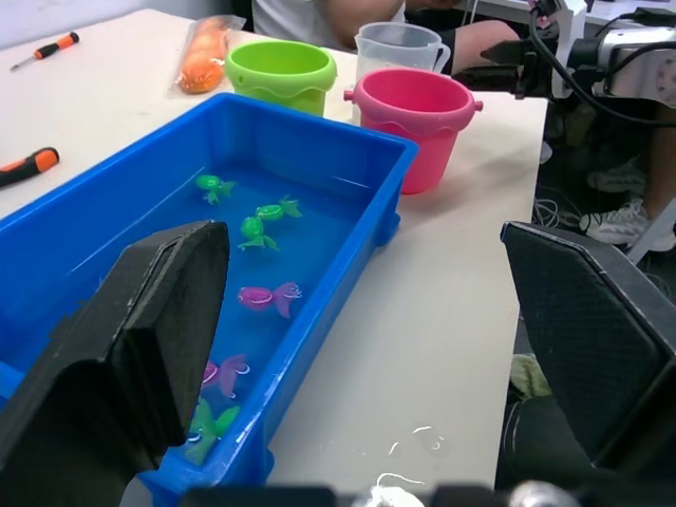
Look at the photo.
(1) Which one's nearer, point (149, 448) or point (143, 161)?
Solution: point (149, 448)
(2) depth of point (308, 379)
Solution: 0.247 m
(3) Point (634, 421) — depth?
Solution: 0.060 m
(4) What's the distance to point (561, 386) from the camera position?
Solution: 0.075 m
